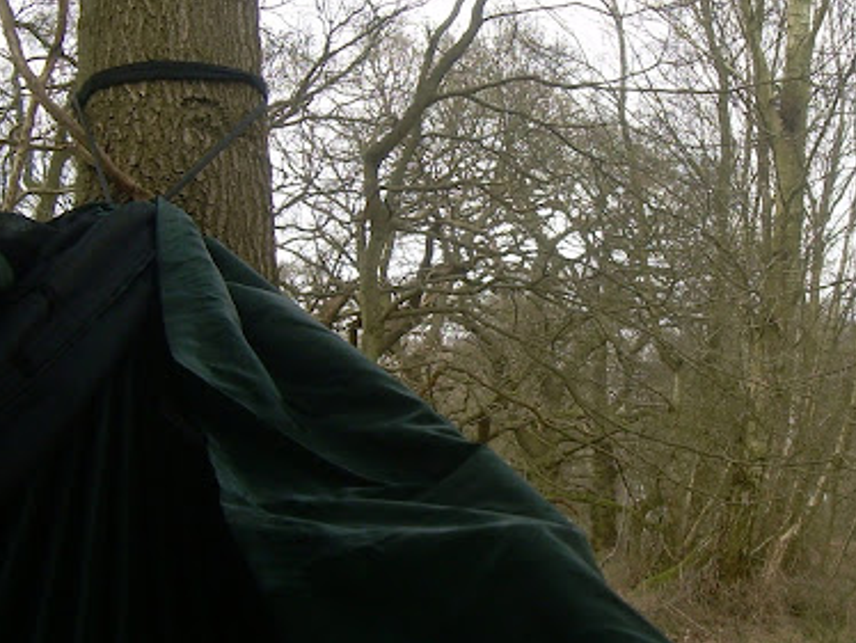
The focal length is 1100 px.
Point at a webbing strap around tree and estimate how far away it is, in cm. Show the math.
Location: (170, 76)
Opposite edges: (76, 113), (266, 99)
Size in pixels = sqrt((266 - 76)^2 + (113 - 99)^2) = 191 px
Real size ≈ 37.3 cm
Depth = focal length * real size / size in pixels = 1100 * 37.3 / 191 = 214.8 cm
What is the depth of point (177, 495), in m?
1.26
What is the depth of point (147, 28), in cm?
222.7
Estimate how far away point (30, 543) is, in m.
1.21
